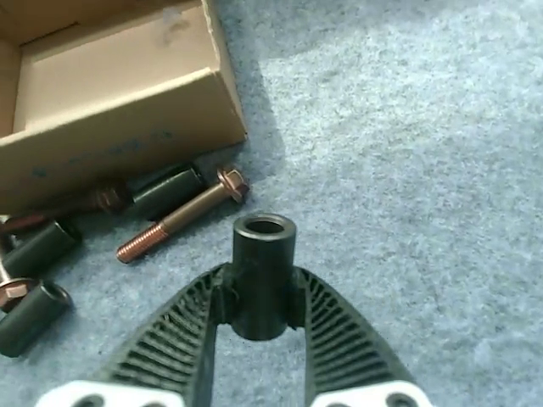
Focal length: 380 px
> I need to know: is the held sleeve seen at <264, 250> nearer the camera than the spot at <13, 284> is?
Yes
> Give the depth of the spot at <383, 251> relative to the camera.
17.2 cm
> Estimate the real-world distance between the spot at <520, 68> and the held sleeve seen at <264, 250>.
18.1 cm
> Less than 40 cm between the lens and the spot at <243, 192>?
Yes
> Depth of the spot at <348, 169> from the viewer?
19.3 cm
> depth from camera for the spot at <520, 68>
19.7 cm
